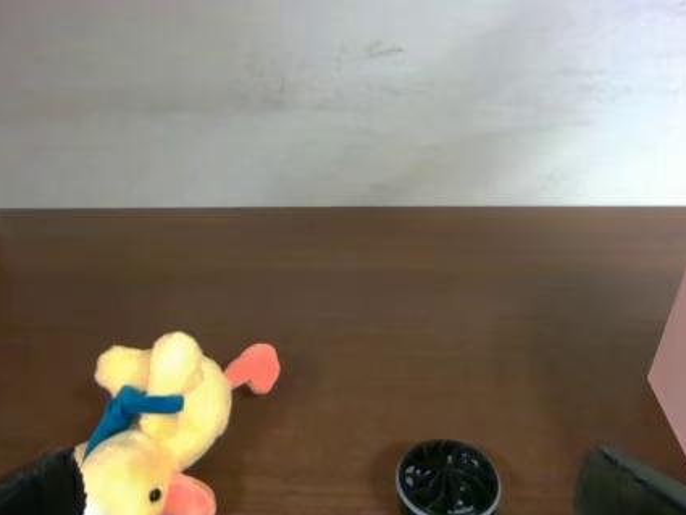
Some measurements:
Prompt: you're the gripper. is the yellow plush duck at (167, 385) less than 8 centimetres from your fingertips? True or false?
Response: False

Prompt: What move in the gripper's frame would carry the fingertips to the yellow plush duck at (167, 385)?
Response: Left 8.8 centimetres, down 9.4 centimetres and forward 15.6 centimetres

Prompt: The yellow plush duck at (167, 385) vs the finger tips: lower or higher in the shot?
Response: Higher

